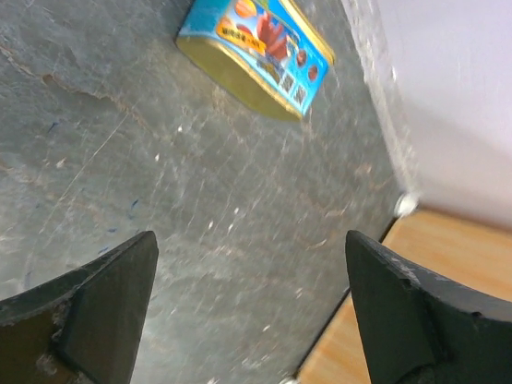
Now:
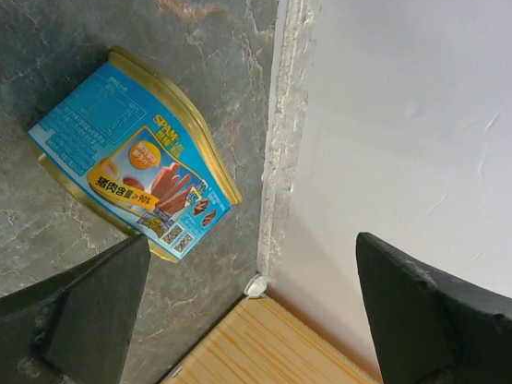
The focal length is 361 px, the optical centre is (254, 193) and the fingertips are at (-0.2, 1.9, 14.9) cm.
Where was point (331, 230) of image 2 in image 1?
[448, 91]
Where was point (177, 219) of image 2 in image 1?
[286, 66]
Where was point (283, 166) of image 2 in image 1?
[378, 55]
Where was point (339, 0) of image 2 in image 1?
out of view
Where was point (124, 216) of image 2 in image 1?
[246, 57]
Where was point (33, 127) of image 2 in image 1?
[179, 32]
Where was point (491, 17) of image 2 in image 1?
out of view
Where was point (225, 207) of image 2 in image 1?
[323, 63]
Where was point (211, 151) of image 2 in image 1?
[289, 0]
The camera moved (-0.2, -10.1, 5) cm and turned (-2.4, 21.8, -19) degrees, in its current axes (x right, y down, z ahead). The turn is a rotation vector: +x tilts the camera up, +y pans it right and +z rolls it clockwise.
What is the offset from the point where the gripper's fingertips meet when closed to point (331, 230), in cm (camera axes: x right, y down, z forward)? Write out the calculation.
In image 1: (448, 91)
Lens distortion: small
With the camera's turn undone = (448, 91) rotated by (2.4, -21.8, 19) degrees = (319, 129)
Disparity in y = 129 − 230 = -101 px
Pixels from centre = 129 − 193 = -64 px
Depth = (focal length × move down − pixels from centre × move ahead) / disparity = (361 × (-10.1) − (-64) × 5) / (-101) = (-3646.1 − (-320)) / (-101) = -3326.1 / (-101) = 32.9 cm
Right of the camera = (x − centre x) × depth / focal length = (331 − 254) × 32.9 / 361 = 7.0 cm
Down from the camera = (y − centre y) × depth / focal length = (230 − 193) × 32.9 / 361 = 3.4 cm
From the fingertips = (right, down, depth) − fingertips = (7.0, 3.4, 32.9) − (-0.2, 1.9, 14.9) = (7.2, 1.5, 18.0) cm
Between the fingers? no
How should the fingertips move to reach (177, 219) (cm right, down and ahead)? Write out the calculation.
In image 1: (286, 66)
Lens distortion: small
With the camera's turn undone = (286, 66) rotated by (2.4, -21.8, 19) degrees = (192, 41)
Disparity in y = 41 − 219 = -178 px
Pixels from centre = 41 − 193 = -152 px
Depth = (focal length × move down − pixels from centre × move ahead) / disparity = (361 × (-10.1) − (-152) × 5) / (-178) = (-3646.1 − (-760)) / (-178) = -2886.1 / (-178) = 16.2 cm
Right of the camera = (x − centre x) × depth / focal length = (177 − 254) × 16.2 / 361 = -3.5 cm
Down from the camera = (y − centre y) × depth / focal length = (219 − 193) × 16.2 / 361 = 1.2 cm
From the fingertips = (right, down, depth) − fingertips = (-3.5, 1.2, 16.2) − (-0.2, 1.9, 14.9) = (-3.3, -0.7, 1.3) cm
Between the fingers? maybe
